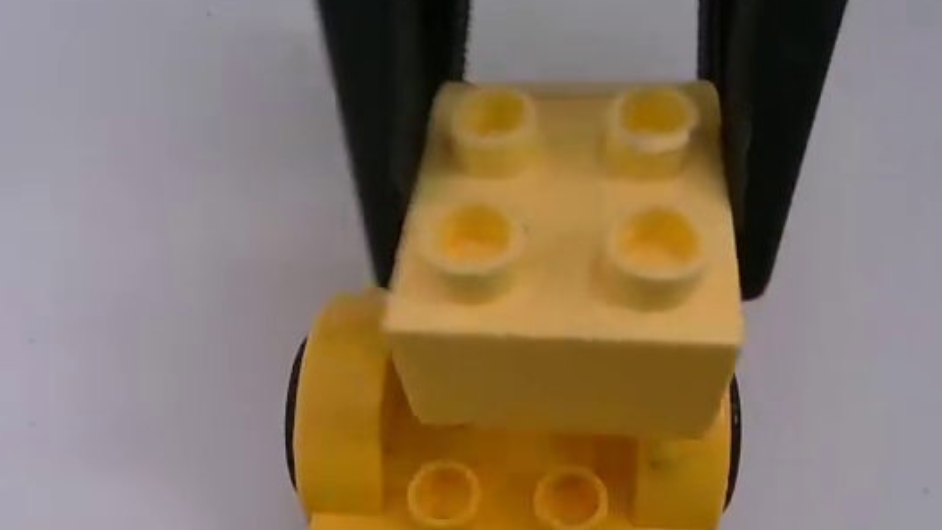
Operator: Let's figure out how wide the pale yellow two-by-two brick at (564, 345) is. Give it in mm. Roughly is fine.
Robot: 32
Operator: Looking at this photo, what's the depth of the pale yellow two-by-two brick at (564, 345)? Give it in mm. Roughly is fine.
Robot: 62
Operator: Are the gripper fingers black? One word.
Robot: Yes
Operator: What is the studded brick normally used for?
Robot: Building toy structures
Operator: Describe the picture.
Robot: A black two-fingered gripper holds a pale yellow toy brick above a darker yellow wheeled toy base on a plain light surface.
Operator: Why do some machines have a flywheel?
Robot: A flywheel stores rotational energy and helps keep the machine's speed steady.
